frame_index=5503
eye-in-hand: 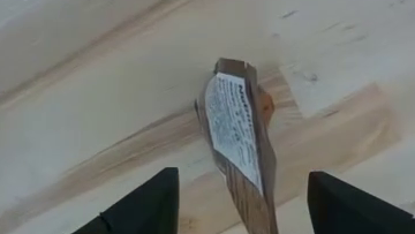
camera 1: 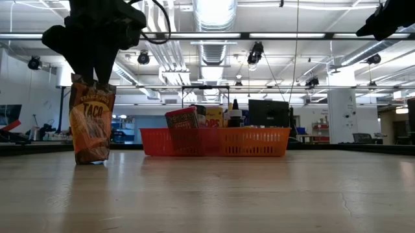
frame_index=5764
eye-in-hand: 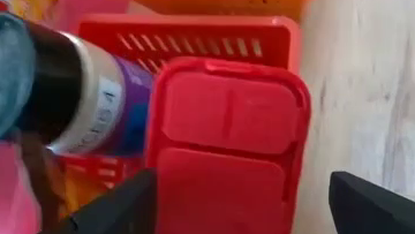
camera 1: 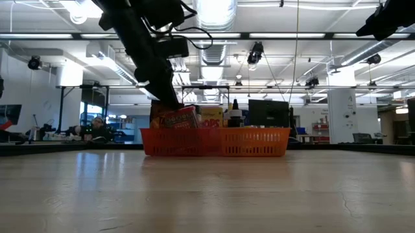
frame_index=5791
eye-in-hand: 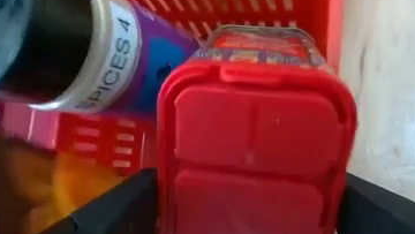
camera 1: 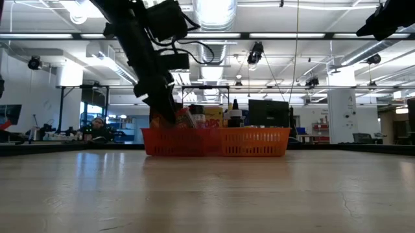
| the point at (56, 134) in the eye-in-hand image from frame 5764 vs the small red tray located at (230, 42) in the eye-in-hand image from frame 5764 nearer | point at (56, 134) in the eye-in-hand image from frame 5764 |
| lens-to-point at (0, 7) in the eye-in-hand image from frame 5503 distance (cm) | 20.3 |
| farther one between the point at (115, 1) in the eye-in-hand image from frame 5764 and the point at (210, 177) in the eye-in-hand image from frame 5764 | point at (115, 1) in the eye-in-hand image from frame 5764 |
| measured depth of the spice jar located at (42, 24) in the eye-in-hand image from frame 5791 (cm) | 9.7 |
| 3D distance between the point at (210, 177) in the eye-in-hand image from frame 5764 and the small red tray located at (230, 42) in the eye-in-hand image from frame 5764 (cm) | 8.2 |
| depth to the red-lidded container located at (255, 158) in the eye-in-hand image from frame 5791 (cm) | 9.2 |
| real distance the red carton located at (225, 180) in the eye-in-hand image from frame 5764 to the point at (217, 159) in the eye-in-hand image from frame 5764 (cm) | 0.7 |
